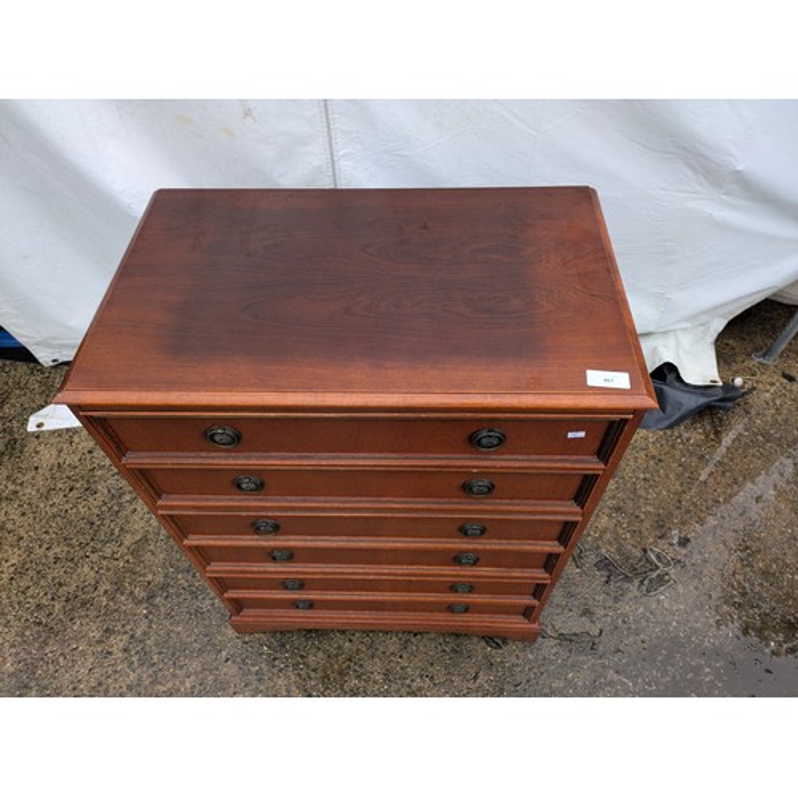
<question>Find the real distance, not the image one, between the surface at [583, 240] and the top drawer at [359, 436].</question>
<answer>roughly 42.3 centimeters</answer>
<question>which is nearer, the top drawer at [359, 436] or the surface at [268, 165]</question>
<answer>That's the top drawer at [359, 436].</answer>
<question>Distance of the surface at [197, 112] from camera < 210 centimeters?</question>
<answer>Yes.</answer>
<question>Seen from the camera, which is farther off, the surface at [385, 388] or the surface at [583, 240]?</question>
<answer>That's the surface at [583, 240].</answer>
<question>What is the true 3D distance from the surface at [197, 112] to the surface at [268, 165]?</question>
<answer>I get 15.2 centimeters.</answer>
